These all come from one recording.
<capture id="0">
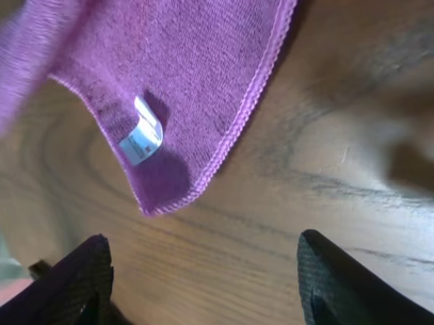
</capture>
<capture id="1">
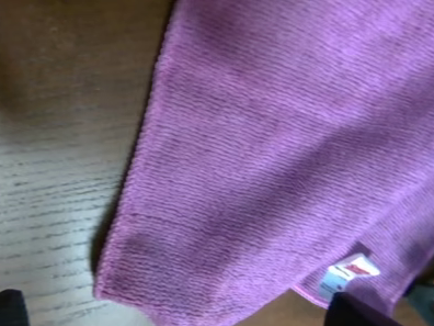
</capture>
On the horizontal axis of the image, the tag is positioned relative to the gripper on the right.
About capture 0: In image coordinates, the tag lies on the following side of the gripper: left.
